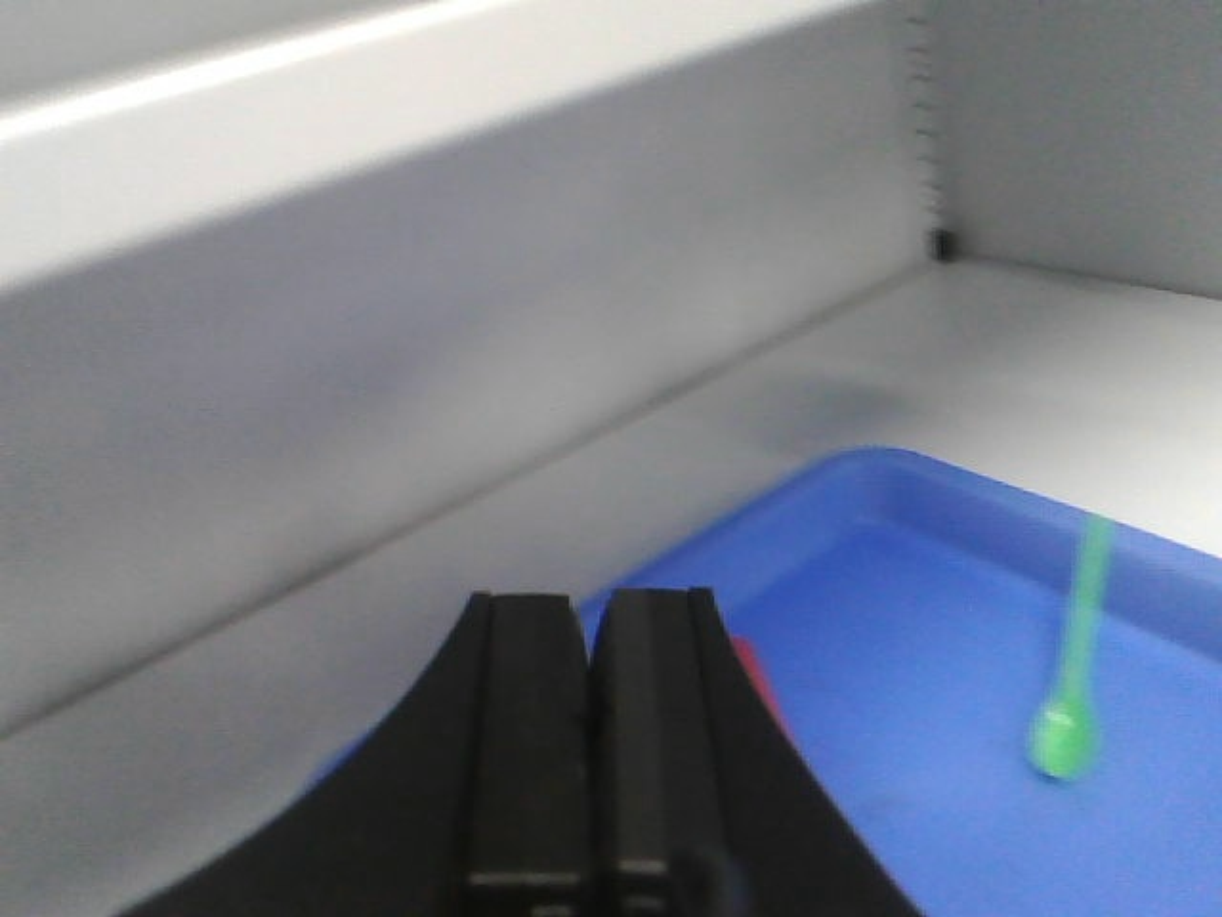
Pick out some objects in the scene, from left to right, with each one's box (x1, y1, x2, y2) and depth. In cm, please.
- blue plastic tray: [617, 449, 1222, 917]; 40.1 cm
- red object: [731, 636, 790, 737]; 39.3 cm
- green plastic spoon: [1027, 516, 1113, 779]; 32.0 cm

